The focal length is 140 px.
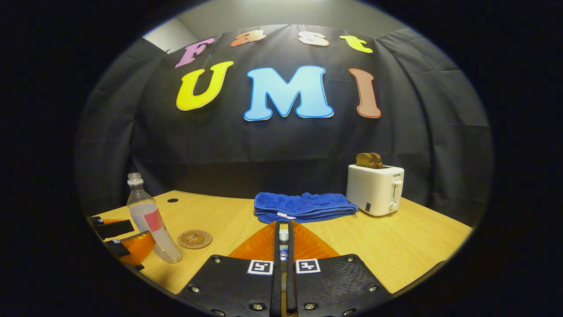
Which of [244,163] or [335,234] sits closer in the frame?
[335,234]

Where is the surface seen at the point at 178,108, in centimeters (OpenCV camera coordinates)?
(-56.7, -33.3, 55.8)

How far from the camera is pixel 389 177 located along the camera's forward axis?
31.3cm

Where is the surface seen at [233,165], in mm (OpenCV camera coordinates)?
(-214, 15, 594)

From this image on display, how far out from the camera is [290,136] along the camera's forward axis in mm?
572

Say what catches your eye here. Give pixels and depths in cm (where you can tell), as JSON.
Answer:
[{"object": "white toaster", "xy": [375, 189], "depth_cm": 34.4}, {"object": "folded blue towel", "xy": [303, 207], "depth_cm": 44.0}, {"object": "light wood-grain desk", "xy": [396, 246]}, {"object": "small white knob", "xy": [283, 237], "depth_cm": 11.1}, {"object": "round brown coaster", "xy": [195, 239], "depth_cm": 24.2}]

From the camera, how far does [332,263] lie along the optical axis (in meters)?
0.06

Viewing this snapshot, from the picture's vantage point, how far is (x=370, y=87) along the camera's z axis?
0.55 m

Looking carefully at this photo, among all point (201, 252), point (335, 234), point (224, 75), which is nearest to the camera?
point (201, 252)

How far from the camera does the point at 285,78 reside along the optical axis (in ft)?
1.82

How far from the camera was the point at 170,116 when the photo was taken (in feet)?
1.83

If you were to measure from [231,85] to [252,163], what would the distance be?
45.2 centimetres

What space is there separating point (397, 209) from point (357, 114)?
49.6 cm

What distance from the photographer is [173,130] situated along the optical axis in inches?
22.52

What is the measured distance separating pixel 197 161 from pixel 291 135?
0.47 m

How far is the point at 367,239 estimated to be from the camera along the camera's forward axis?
9.33 inches

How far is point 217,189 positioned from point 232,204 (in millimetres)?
143

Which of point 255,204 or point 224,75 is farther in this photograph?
point 224,75
